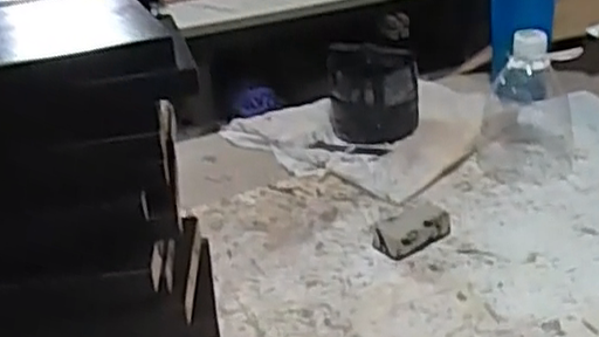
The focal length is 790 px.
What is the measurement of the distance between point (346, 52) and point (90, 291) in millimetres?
593

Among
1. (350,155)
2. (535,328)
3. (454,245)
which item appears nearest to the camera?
(535,328)

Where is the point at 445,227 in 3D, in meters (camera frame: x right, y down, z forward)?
(0.140, 0.056, 0.742)

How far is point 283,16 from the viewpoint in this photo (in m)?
1.64

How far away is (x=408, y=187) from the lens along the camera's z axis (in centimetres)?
85.3

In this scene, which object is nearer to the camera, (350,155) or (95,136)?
(95,136)

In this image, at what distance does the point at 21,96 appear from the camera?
40.1 centimetres

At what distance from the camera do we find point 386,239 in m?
0.74

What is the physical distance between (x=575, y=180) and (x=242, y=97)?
1146 mm

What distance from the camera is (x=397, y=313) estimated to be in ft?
2.15

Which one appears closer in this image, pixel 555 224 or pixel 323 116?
pixel 555 224

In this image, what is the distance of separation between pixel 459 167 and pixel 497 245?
14.3 cm

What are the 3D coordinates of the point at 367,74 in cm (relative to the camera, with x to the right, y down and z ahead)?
(8.4, -11.3, 95.6)

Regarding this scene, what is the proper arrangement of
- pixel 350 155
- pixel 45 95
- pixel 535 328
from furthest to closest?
pixel 350 155, pixel 535 328, pixel 45 95

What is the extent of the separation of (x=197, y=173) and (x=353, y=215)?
0.728 feet

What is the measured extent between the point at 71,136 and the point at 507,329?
38.3cm

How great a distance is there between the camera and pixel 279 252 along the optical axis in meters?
0.77

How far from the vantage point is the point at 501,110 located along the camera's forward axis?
921 millimetres

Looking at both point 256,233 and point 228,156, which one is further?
point 228,156

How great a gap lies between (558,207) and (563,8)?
63.9cm

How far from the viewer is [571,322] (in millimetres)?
617

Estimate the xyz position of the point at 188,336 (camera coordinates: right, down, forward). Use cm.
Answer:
(-6.5, 10.1, 47.9)

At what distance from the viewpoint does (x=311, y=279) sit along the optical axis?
2.354 feet
